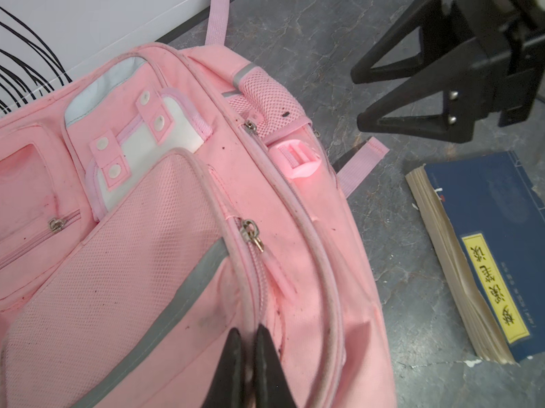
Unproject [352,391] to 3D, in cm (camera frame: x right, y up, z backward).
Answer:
(3.9, -8.7, -11.6)

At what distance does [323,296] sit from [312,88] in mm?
276

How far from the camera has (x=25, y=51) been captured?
0.26 metres

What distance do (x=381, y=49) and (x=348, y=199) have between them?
0.14m

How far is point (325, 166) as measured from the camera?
18.2 centimetres

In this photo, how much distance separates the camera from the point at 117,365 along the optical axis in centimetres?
12.8

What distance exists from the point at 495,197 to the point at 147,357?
36.2cm

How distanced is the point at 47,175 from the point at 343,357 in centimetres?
28.4

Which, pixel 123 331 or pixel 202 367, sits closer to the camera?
pixel 202 367

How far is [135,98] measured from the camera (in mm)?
209

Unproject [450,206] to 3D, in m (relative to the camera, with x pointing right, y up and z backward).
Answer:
(0.185, -0.003, -0.261)

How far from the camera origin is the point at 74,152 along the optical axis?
206 millimetres

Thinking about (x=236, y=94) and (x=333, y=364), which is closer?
(x=333, y=364)

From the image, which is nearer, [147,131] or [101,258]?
[101,258]

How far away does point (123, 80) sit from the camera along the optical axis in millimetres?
220

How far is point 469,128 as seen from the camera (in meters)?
0.18

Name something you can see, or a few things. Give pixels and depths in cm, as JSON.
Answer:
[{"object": "white-flapped pocket", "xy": [151, 141], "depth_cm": 18.5}]

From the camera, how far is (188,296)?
0.12 metres
